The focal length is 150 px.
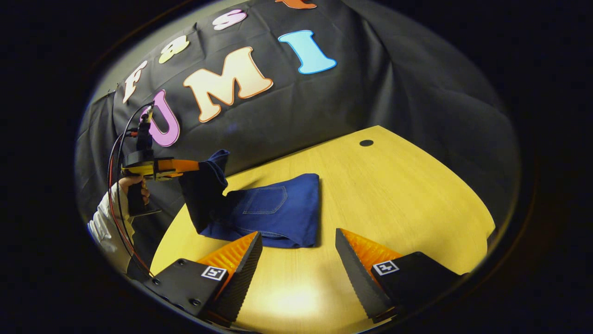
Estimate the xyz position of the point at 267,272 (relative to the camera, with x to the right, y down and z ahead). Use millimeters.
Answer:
(-65, 248, 242)

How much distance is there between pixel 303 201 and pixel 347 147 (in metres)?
0.345

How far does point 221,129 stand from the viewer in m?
0.595

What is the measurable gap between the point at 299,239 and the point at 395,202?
0.229 m

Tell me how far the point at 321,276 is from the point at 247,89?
71.5 cm

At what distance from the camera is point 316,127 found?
0.651 metres

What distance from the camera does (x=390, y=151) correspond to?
0.435m

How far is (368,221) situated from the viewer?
0.872 ft

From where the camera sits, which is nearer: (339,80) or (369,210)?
(369,210)

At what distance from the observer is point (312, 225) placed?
288mm

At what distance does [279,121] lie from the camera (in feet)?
2.006

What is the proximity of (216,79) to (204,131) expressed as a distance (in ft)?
0.956

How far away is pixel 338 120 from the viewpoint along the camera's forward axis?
0.646 metres

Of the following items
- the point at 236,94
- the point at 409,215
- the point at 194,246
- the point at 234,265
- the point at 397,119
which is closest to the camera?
the point at 234,265

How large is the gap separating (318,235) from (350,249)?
21.2 cm

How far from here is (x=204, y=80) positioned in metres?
0.431

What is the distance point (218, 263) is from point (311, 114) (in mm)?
653

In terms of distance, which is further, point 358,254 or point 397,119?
point 397,119

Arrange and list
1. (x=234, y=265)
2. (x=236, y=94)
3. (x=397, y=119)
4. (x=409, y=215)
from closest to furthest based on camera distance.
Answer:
(x=234, y=265), (x=409, y=215), (x=236, y=94), (x=397, y=119)

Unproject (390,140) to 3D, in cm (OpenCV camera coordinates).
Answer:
(36.9, -13.3, 49.3)

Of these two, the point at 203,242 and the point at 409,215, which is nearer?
the point at 409,215

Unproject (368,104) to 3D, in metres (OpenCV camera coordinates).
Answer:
(0.362, -0.382, 0.620)

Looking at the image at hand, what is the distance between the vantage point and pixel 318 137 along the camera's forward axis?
2.244 ft
